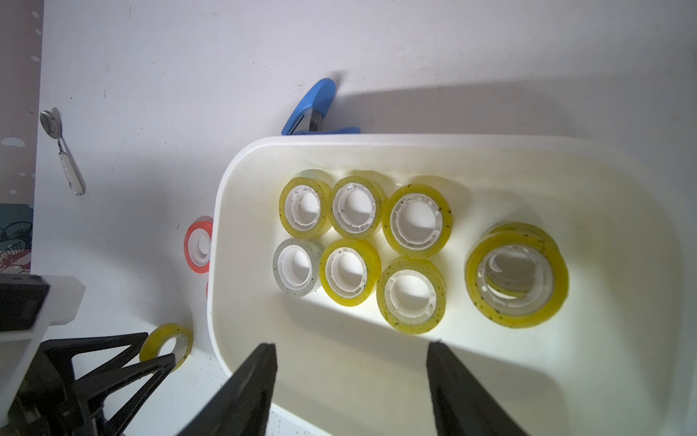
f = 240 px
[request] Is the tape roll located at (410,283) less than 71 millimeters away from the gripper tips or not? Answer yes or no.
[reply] no
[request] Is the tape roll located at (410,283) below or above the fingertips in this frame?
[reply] above
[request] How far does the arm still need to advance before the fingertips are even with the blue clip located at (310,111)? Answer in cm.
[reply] approx. 15.6 centimeters
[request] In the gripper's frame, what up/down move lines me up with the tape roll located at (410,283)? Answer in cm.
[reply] down: 4.0 centimeters
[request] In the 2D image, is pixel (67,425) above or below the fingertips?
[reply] below
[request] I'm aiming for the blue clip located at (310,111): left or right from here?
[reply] left
